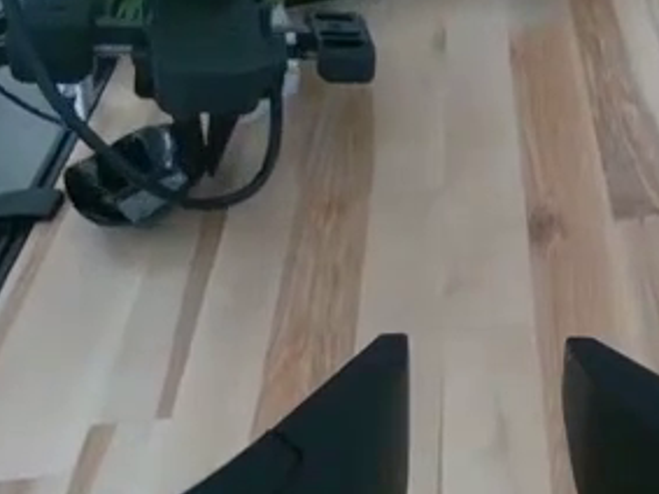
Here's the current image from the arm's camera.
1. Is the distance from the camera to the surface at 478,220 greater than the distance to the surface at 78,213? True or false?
False.
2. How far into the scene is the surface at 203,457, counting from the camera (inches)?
13.9 inches.
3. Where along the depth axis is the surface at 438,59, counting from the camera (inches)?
20.2 inches.
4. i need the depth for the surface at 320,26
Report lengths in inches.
16.1 inches.
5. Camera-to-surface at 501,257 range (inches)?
14.8 inches.
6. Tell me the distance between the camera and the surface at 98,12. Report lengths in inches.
15.7 inches.
